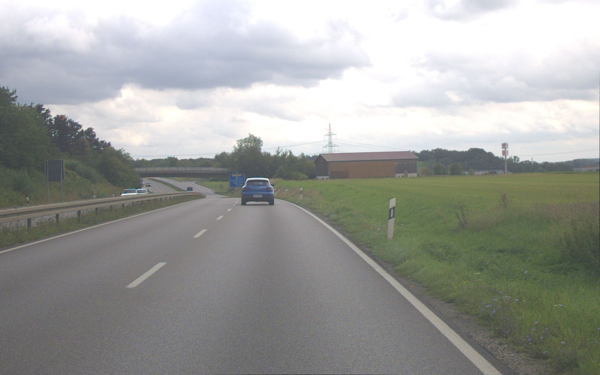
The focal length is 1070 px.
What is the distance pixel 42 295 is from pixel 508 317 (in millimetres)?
6107

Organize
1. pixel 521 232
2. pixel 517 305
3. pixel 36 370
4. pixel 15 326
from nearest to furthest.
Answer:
pixel 36 370
pixel 15 326
pixel 517 305
pixel 521 232

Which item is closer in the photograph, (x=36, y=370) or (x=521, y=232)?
(x=36, y=370)

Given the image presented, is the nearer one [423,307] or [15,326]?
[15,326]

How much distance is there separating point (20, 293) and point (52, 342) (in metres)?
4.48

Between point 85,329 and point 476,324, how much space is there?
13.2 feet

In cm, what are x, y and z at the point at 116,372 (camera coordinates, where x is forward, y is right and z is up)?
(827, -140, -145)

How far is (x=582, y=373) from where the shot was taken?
8085mm

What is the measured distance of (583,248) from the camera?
714 inches

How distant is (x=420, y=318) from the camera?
11.2 meters

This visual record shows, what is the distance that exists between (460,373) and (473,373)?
104 mm

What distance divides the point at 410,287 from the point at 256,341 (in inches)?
198

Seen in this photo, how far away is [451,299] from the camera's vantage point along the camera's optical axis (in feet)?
43.6

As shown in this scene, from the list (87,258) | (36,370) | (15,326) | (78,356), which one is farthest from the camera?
(87,258)

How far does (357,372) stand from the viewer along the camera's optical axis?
330 inches

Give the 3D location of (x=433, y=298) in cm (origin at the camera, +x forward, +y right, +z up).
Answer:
(1350, 171, -144)

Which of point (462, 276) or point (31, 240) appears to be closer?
point (462, 276)

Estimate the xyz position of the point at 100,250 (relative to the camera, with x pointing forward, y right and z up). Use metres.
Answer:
(21.83, -4.03, -1.36)

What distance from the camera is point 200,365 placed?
8618 mm

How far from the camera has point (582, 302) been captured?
12.5 meters

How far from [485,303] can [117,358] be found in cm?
508

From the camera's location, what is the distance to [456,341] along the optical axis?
32.4 ft

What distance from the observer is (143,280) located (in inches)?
605
